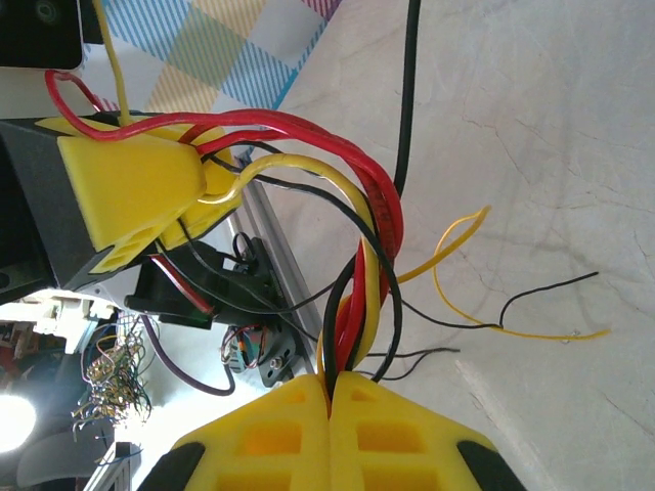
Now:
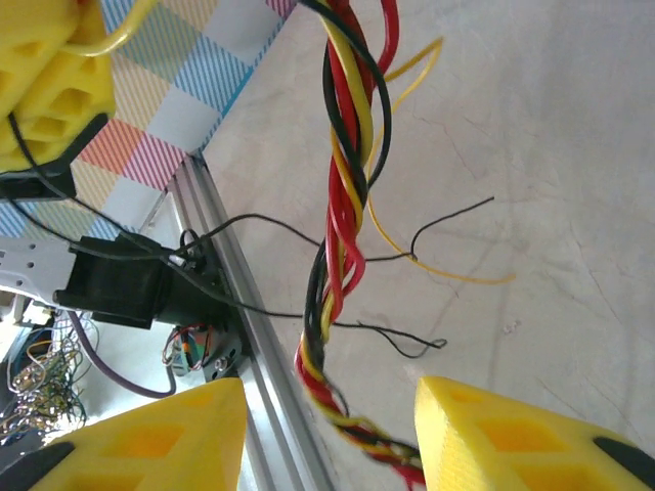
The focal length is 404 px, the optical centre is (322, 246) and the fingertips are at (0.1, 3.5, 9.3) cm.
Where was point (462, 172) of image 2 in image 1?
[515, 176]
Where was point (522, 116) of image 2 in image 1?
[579, 117]
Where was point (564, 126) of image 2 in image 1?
[626, 128]
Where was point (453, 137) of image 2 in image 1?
[505, 140]
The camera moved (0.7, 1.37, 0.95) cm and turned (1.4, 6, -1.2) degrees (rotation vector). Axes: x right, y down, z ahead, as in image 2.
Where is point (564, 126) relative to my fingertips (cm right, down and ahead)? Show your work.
Same point in image 1: (626, 128)
Lens distortion: small
Corrected for the turn = (626, 128) rotated by (-1.4, -6, 1.2) degrees = (565, 152)
Disparity in y = 152 - 126 = 26 px
Pixels from centre = 152 - 246 = -94 px
Depth = (focal length × move down - pixels from centre × move ahead) / disparity = (404 × 1.37 - (-94) × 0.95) / 26 = (553.48 - (-89.3)) / 26 = 642.78 / 26 = 24.7 cm
Right of the camera ≈ 15.0 cm
Down from the camera ≈ -7.5 cm
Offset = (right, down, depth) - fingertips = (15.0, -7.5, 24.7) - (0.1, 3.5, 9.3) = (14.9, -11.0, 15.4) cm
Between the fingers? no
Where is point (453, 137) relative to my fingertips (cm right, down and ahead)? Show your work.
Same point in image 1: (505, 140)
Lens distortion: small
Corrected for the turn = (505, 140) rotated by (-1.4, -6, 1.2) degrees = (457, 158)
Disparity in y = 158 - 137 = 21 px
Pixels from centre = 158 - 246 = -88 px
Depth = (focal length × move down - pixels from centre × move ahead) / disparity = (404 × 1.37 - (-88) × 0.95) / 21 = (553.48 - (-83.6)) / 21 = 637.08 / 21 = 30.3 cm
Right of the camera = (x - centre x) × depth / focal length = (453 - 322) × 30.3 / 404 = 9.8 cm
Down from the camera = (y - centre y) × depth / focal length = (137 - 246) × 30.3 / 404 = -8.2 cm
Offset = (right, down, depth) - fingertips = (9.8, -8.2, 30.3) - (0.1, 3.5, 9.3) = (9.7, -11.7, 21.0) cm
Between the fingers? no
